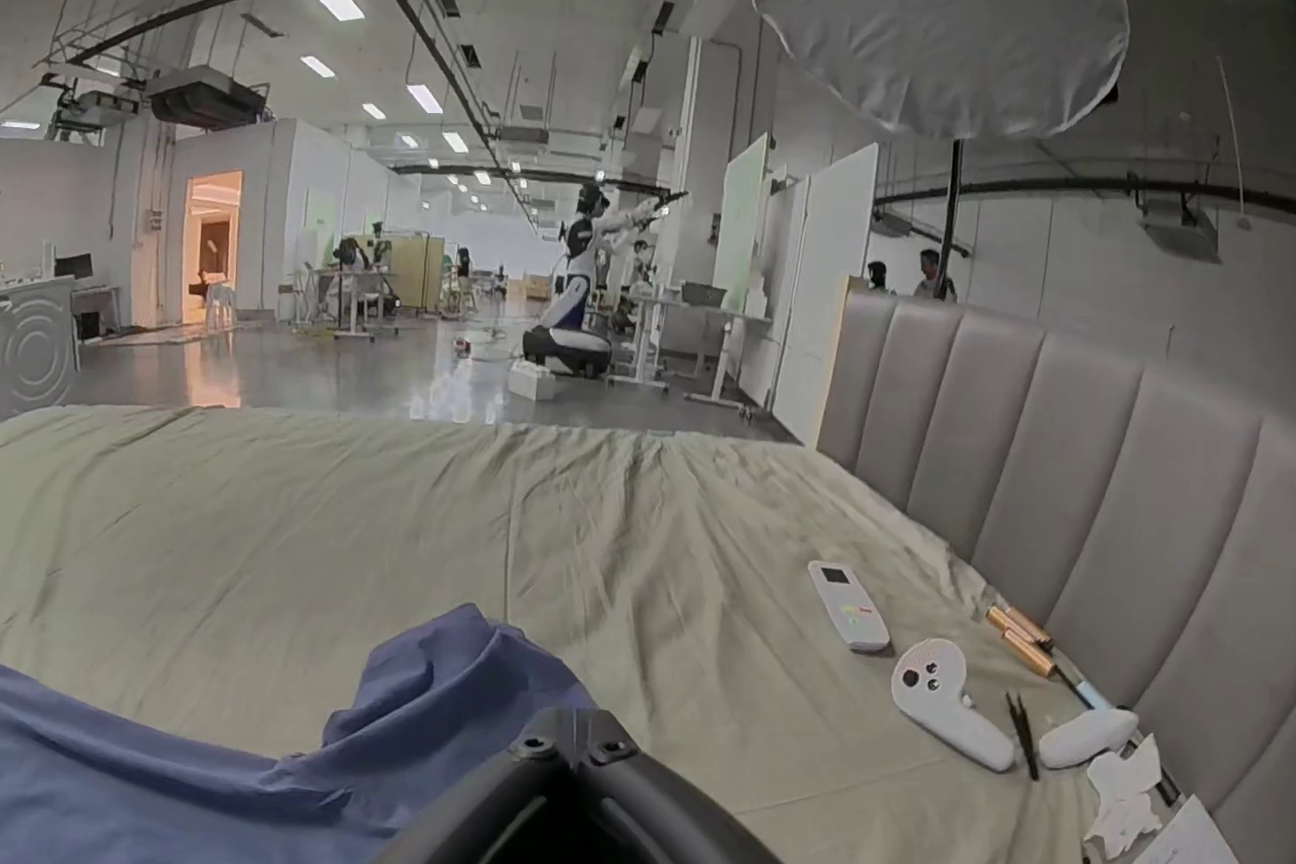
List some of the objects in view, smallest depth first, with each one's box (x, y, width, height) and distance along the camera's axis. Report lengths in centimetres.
white game controller: [891, 638, 125, 134]; 32.4 cm
white remote control: [808, 561, 82, 92]; 44.7 cm
white humanoid robot: [523, 182, 148, 196]; 372.0 cm

